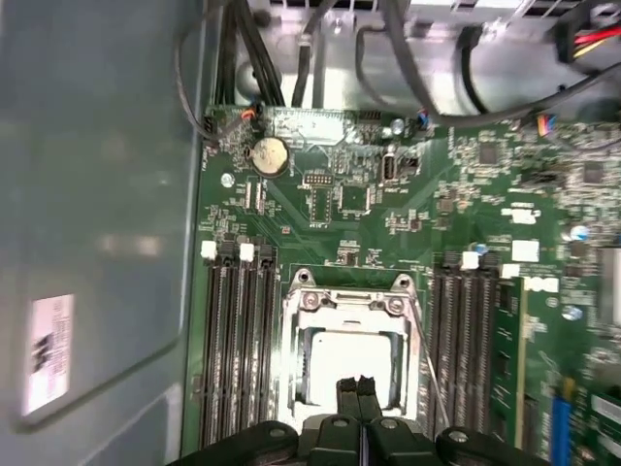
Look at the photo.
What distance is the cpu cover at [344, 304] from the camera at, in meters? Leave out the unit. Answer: 0.208
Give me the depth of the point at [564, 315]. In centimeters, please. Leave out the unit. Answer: 21.0
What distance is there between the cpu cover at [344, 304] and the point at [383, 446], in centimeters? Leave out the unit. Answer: 11.1
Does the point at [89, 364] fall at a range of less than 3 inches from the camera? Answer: No
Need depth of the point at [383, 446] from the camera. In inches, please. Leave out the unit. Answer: 3.9
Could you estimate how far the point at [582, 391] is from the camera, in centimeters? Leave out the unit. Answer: 20.5
